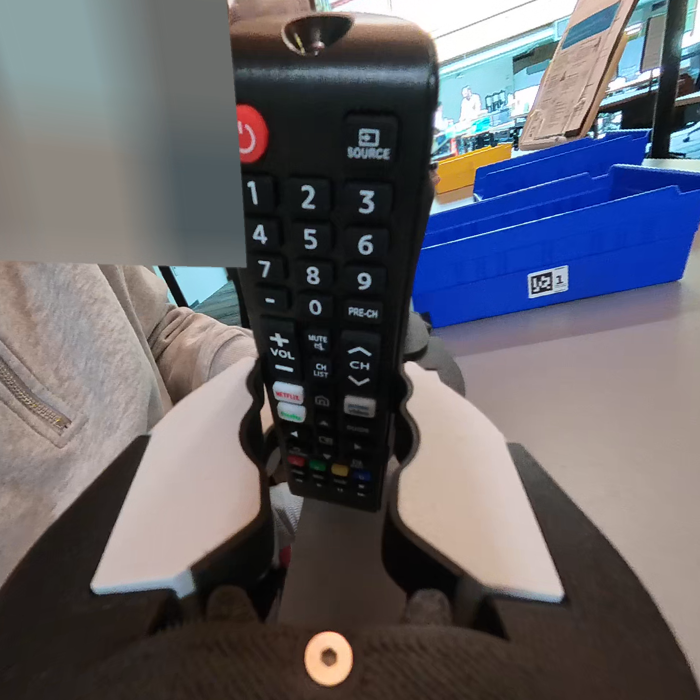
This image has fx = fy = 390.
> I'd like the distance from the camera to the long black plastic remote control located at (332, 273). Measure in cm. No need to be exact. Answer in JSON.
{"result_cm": 10}
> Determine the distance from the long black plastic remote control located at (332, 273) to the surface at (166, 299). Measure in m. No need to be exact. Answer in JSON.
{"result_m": 0.36}
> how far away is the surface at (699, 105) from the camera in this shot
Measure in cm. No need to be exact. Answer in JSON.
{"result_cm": 252}
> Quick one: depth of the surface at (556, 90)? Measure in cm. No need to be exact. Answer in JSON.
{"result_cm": 121}
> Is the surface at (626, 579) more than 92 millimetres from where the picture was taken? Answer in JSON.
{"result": false}
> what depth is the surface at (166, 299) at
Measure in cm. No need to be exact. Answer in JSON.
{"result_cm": 40}
